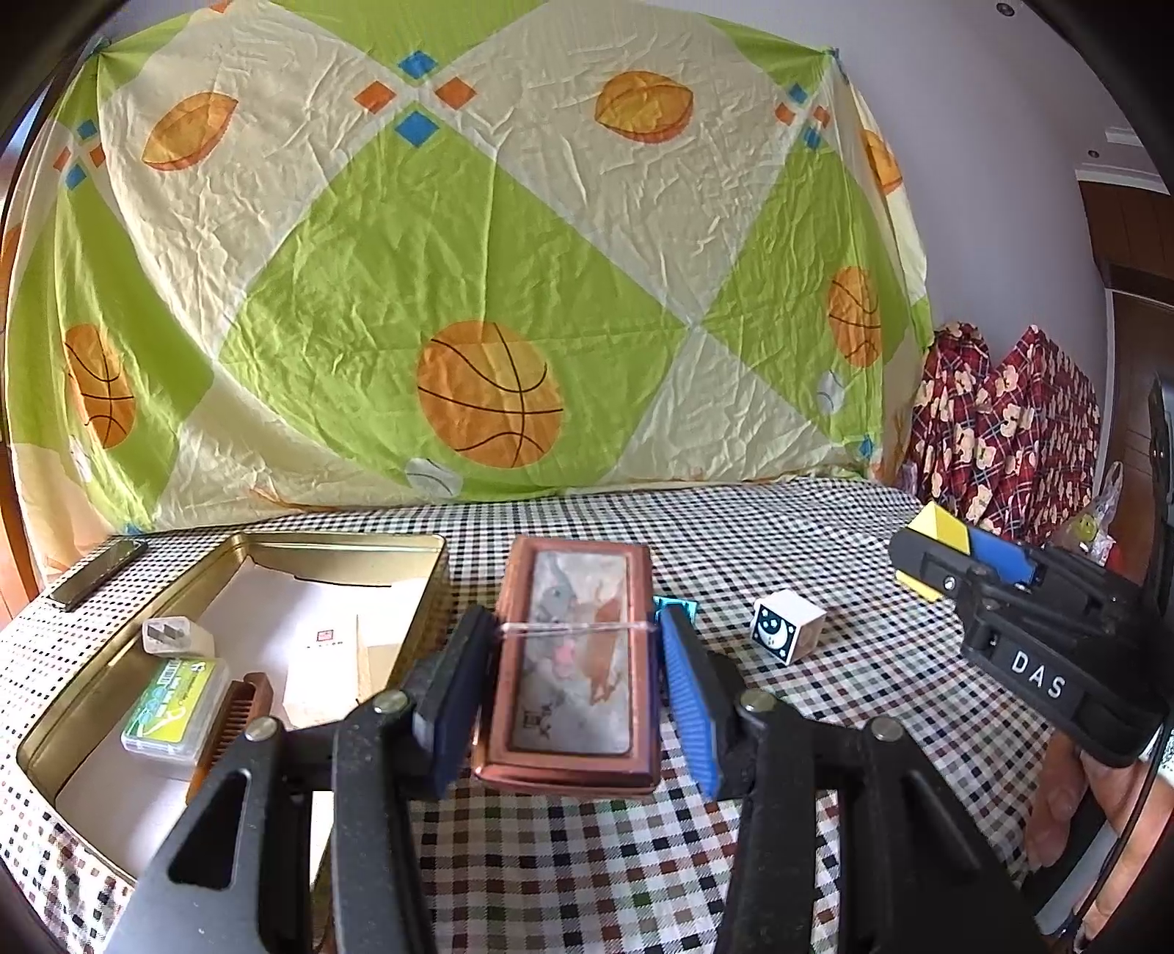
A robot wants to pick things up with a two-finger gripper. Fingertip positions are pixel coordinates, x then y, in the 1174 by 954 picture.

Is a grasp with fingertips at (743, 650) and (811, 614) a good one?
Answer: Yes

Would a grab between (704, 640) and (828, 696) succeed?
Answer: No

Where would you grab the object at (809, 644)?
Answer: [[736, 608], [847, 652]]

